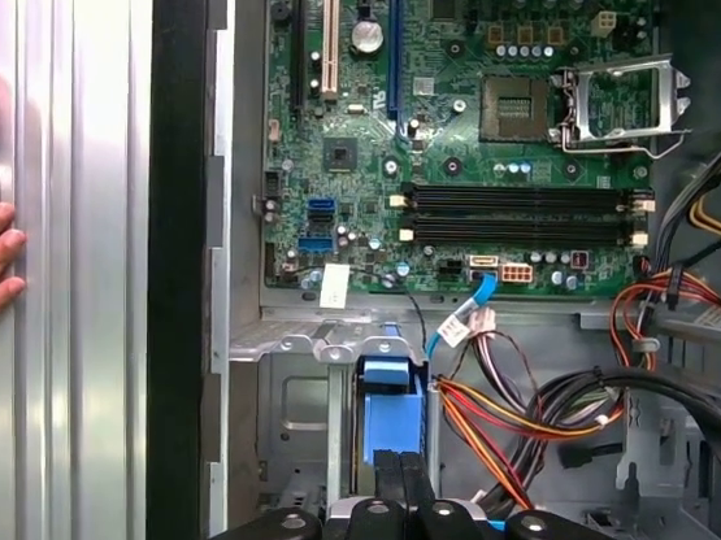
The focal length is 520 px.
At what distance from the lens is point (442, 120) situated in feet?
1.08

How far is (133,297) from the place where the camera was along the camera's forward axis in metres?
0.35

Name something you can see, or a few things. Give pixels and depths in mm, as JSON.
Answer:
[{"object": "blue rail", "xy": [387, 379], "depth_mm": 184}]

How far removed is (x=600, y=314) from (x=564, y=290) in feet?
0.10

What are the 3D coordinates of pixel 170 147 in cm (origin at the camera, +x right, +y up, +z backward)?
(-6.5, 4.2, -17.5)

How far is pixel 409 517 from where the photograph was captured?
0.12m

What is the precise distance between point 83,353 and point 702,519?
1.392 feet

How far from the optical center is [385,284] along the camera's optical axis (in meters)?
0.33

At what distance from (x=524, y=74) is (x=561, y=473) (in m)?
0.26

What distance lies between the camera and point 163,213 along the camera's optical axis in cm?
17.5

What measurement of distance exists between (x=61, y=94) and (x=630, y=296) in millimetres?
397

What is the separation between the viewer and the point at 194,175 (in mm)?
175

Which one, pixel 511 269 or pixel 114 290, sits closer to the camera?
pixel 511 269

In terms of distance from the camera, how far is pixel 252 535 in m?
0.10

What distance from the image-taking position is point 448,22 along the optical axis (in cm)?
32.8

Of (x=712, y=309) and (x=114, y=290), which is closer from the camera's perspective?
(x=712, y=309)

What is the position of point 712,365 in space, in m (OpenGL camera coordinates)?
(0.180, -0.049, -0.259)

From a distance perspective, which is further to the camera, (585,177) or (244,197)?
(585,177)
